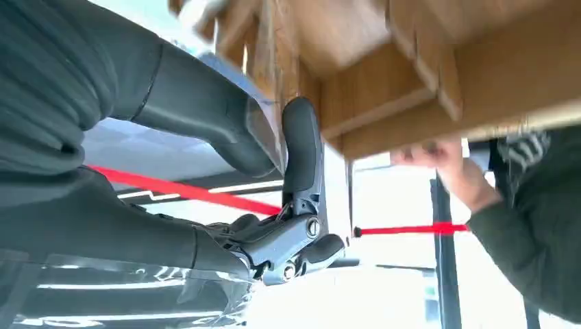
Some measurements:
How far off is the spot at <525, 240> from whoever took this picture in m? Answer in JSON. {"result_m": 0.648}
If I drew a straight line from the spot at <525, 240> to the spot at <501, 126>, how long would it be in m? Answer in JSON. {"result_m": 0.653}
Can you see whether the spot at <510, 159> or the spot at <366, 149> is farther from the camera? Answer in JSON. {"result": "spot at <510, 159>"}
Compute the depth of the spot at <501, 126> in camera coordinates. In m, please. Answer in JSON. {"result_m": 0.166}
